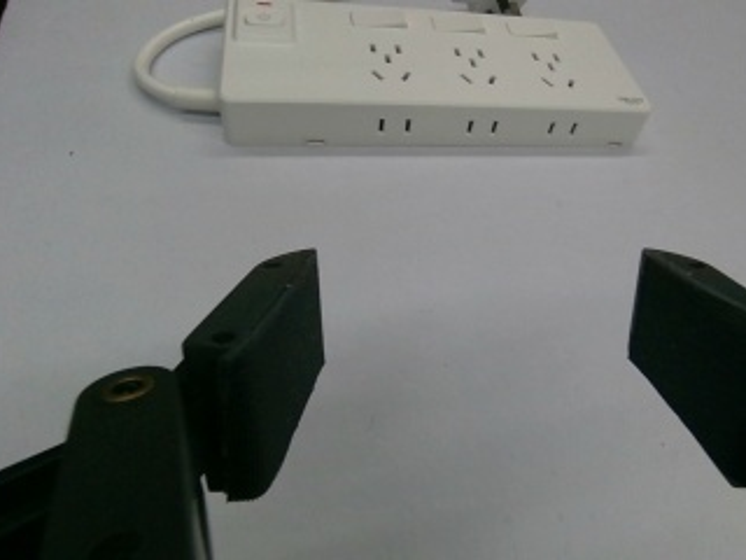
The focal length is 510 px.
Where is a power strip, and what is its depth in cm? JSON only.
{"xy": [348, 75], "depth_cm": 23.7}
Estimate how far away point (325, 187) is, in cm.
22.6
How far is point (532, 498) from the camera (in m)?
0.16
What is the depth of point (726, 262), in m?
0.24
